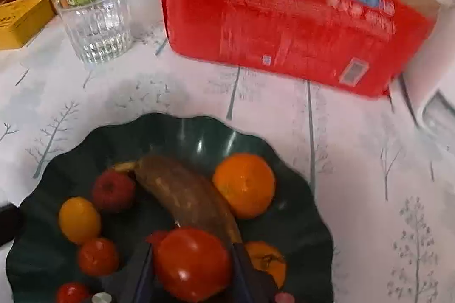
Should someone behind the camera, looking the same way, grab the dark green leaf-shaped plate at (42, 258) with their right or left hand to avoid reaching across their body?
left
One statement says the dark green leaf-shaped plate at (42, 258) is right of the image centre; another says it is left. Which should be rejected, the second or the first?
the first
Under the convention that brightness falls off with distance from the lens in a depth image, which object shows up more brightly, the tomato at (193, 266) or the banana?
the tomato
Viewing this photo on a small screen that starts at the top and scrolls down, which of the tomato at (193, 266) or the banana comes into view last?
the tomato
Using screen coordinates where y increases downward, is the dy needed to move a cursor from the banana to the tomato at (193, 266) negative or positive?
positive
Suppose scene points in front of the lens get negative z values. Which object's z is the maximum of the two, the banana or the tomato at (193, 266)?
the tomato
